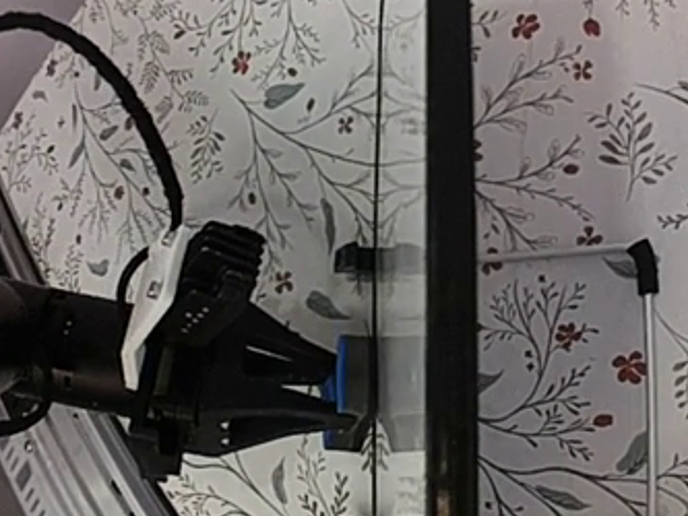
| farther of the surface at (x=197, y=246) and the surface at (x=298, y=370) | The surface at (x=298, y=370) |
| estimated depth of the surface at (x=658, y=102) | 33.0 cm |
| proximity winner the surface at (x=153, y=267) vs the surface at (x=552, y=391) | The surface at (x=153, y=267) |
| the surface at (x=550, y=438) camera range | 33.4 cm |
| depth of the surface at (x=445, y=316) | 7.9 cm |
